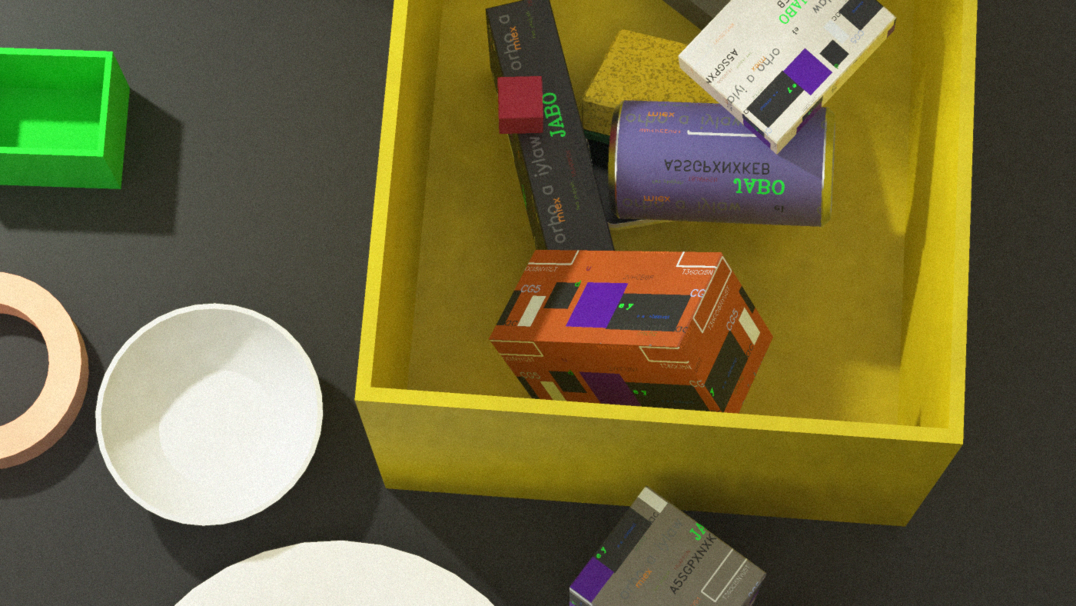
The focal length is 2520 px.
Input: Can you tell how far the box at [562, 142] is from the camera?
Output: 141 centimetres
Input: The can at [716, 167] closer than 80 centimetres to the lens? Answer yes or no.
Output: no
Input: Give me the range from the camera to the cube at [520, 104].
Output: 139 centimetres
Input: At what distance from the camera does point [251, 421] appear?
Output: 147 centimetres
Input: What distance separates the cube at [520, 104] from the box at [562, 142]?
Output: 4 centimetres
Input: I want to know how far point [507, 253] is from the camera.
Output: 149 centimetres
